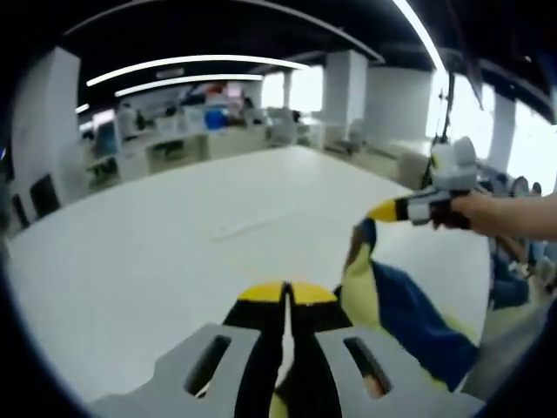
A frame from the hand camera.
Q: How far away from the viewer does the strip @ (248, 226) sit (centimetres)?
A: 43.9 centimetres
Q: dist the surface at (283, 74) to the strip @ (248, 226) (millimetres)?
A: 7726 millimetres
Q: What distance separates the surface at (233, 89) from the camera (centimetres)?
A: 423.2 centimetres
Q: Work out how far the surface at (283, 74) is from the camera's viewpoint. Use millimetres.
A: 6122 millimetres
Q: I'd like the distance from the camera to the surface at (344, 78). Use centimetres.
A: 346.8 centimetres
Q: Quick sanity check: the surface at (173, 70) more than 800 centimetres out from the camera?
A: no
